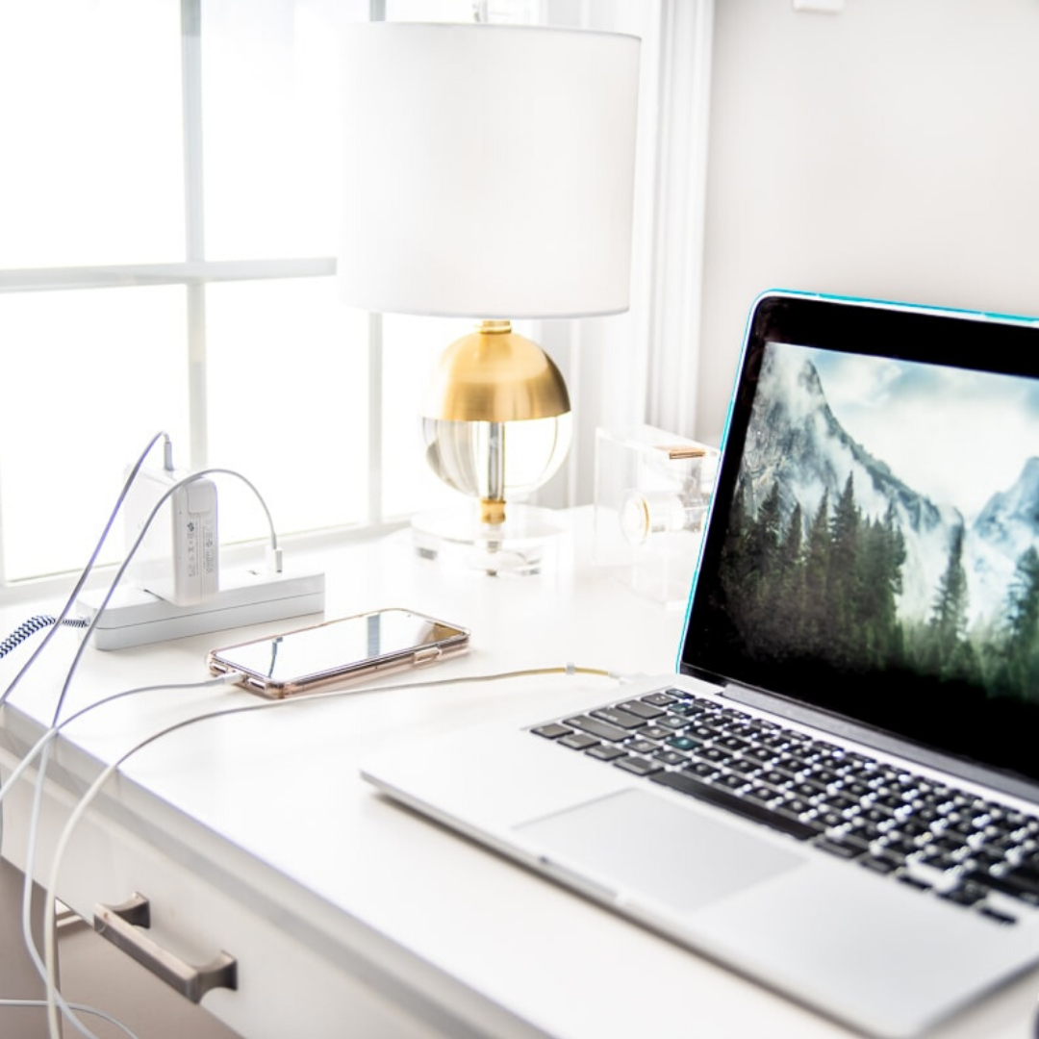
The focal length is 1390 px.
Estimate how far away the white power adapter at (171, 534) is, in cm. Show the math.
Edge pixels: (171, 472), (171, 603)
True span across the view ≈ 10.1 cm
Apparent span = 603 - 472 = 131 px
Depth = focal length × true span / apparent span = 1390 × 10.1 / 131 = 107.2 cm
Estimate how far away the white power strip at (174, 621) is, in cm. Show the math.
Edge pixels: (80, 617), (325, 577)
True span across the view ≈ 19.7 cm
Apparent span = √((325 - 80)² + (617 - 577)²) = 248 px
Depth = focal length × true span / apparent span = 1390 × 19.7 / 248 = 110.4 cm
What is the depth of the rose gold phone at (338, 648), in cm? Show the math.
Edge pixels: (237, 683), (464, 628)
True span across the view ≈ 17.2 cm
Apparent span = √((464 - 237)² + (683 - 628)²) = 234 px
Depth = focal length × true span / apparent span = 1390 × 17.2 / 234 = 102.2 cm
